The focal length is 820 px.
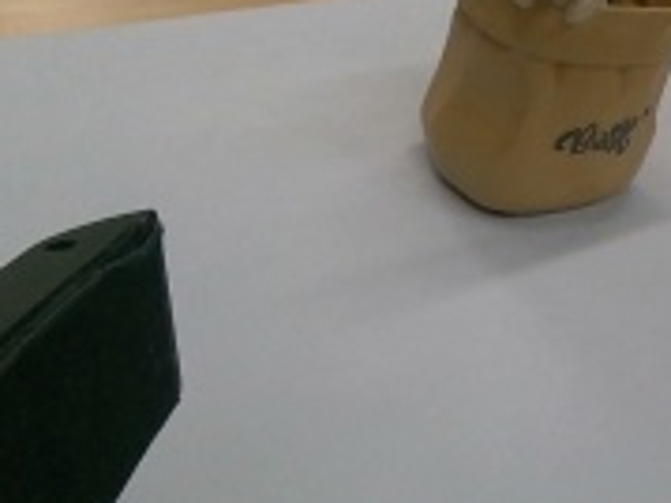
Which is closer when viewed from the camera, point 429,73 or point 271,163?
point 271,163

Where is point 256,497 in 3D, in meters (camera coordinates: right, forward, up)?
(-0.017, 0.190, -0.055)

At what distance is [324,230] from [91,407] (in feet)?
0.612

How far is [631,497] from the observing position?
191 millimetres

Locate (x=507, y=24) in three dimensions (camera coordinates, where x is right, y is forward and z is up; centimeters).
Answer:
(5.2, 24.0, 6.9)

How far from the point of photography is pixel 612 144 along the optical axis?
0.262m

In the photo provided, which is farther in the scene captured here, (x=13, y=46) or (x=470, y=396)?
(x=13, y=46)

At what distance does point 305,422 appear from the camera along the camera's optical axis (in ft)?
0.678

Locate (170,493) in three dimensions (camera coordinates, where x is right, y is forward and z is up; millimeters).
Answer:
(-35, 190, -53)

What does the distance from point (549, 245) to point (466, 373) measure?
67 millimetres

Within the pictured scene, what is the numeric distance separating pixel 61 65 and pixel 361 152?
0.403ft

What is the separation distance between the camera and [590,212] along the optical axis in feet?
0.928

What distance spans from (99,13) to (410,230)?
0.764 feet

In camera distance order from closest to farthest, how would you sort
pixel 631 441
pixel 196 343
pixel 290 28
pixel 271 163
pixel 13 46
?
pixel 631 441, pixel 196 343, pixel 271 163, pixel 13 46, pixel 290 28

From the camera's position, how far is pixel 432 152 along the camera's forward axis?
28.5 cm

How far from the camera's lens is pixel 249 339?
0.227m

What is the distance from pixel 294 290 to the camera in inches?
9.59

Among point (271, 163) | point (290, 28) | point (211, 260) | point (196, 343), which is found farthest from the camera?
point (290, 28)

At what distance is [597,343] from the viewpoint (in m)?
0.232

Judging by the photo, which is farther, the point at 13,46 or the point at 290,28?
the point at 290,28

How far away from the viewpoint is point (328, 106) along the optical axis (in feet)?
1.067

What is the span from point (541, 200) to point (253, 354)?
11.0cm
